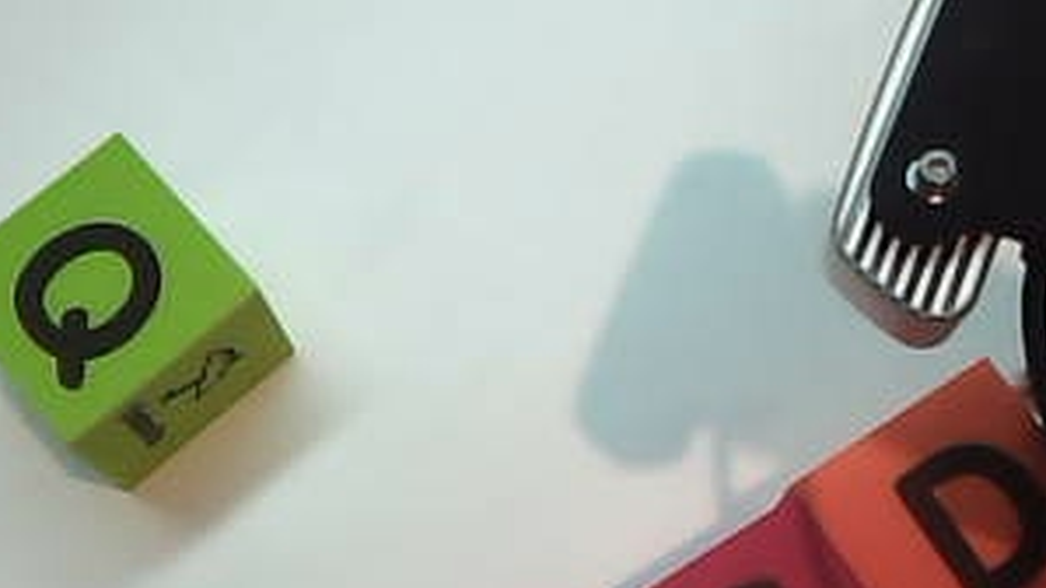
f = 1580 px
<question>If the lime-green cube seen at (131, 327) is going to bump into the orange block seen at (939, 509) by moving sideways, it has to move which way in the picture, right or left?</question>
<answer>right</answer>
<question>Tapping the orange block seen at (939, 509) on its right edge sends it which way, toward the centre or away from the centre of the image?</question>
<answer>toward the centre</answer>
